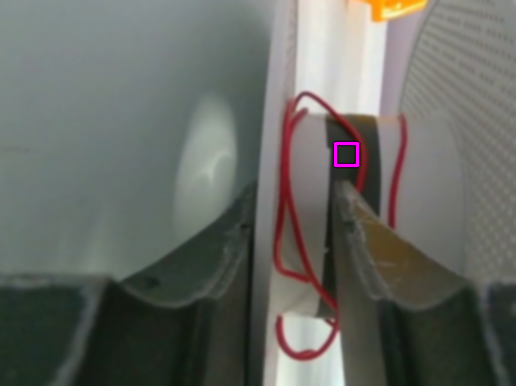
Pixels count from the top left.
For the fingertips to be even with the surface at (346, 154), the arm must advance 30 millimetres.
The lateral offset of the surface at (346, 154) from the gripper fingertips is 17 millimetres to the right.
